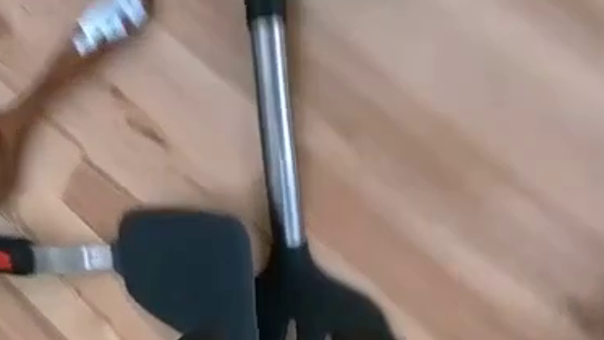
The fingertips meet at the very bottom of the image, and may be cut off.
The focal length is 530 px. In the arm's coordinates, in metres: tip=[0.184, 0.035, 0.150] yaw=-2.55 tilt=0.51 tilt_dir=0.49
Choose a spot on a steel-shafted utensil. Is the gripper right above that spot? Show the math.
Steel-shafted utensil: at (310, 306)
Going straight down, the gripper lands at: (427, 192)
Offset right in the image ≈ -0.048 m
Offset up in the image ≈ -0.062 m
Image right, in the arm's axes = (cos(yaw), sin(yaw)) = (cos(-2.55), sin(-2.55)) = (-0.830, -0.558)
Image up, in the arm's axes = (-sin(yaw), cos(yaw)) = (0.558, -0.830)
Move = offset right * image right + offset up * image up = -0.048 * (-0.830, -0.558) + (-0.062) * (0.558, -0.830) = (0.005, 0.078) m
Target = tip + move = (0.184, 0.035) + (0.005, 0.078) = (0.189, 0.113) m
Distance to move = sqrt(0.005^2 + 0.078^2) = 0.078 m
Lined up (within 0.02 m)? 0.078 >= 0.02, so no
